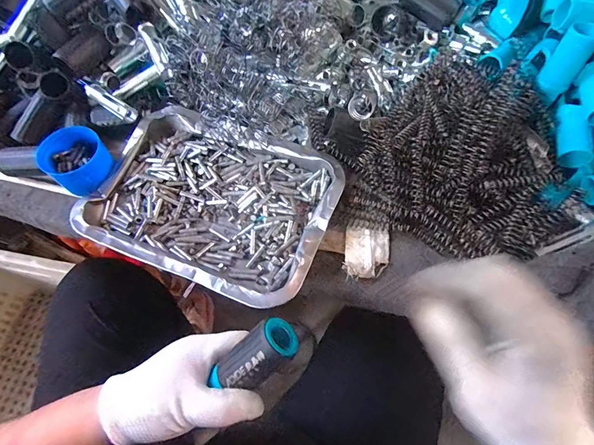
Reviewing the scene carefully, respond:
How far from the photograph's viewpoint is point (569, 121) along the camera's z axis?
0.355 m

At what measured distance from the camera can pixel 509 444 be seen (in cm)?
17.6

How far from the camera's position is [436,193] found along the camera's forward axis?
34.4cm

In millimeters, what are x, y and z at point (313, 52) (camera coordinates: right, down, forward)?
(19, -203, 408)

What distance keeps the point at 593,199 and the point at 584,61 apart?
0.448ft

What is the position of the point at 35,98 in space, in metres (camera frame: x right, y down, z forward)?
(-0.330, -0.157, 0.431)

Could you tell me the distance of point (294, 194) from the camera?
37.4 cm

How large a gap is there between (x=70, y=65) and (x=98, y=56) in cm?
3.5

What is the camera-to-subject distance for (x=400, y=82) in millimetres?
395

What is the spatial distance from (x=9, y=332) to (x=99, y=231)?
2.957 ft

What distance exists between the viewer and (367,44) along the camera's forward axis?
16.73 inches

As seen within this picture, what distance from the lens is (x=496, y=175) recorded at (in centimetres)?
34.0

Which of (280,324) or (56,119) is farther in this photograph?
(56,119)

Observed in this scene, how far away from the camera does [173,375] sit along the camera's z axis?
10.26 inches

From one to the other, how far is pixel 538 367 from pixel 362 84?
1.071ft

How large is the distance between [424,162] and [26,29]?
1.676 feet

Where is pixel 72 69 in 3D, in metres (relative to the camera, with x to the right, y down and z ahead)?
(-0.279, -0.190, 0.423)

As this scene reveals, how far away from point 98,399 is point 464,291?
268 mm

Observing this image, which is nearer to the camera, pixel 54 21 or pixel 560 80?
pixel 560 80

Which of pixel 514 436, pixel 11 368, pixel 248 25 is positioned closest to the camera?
pixel 514 436

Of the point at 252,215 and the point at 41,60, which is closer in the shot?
the point at 252,215

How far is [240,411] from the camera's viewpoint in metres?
0.243

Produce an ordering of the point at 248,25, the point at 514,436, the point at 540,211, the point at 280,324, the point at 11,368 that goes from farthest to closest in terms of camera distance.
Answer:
the point at 11,368
the point at 248,25
the point at 540,211
the point at 280,324
the point at 514,436
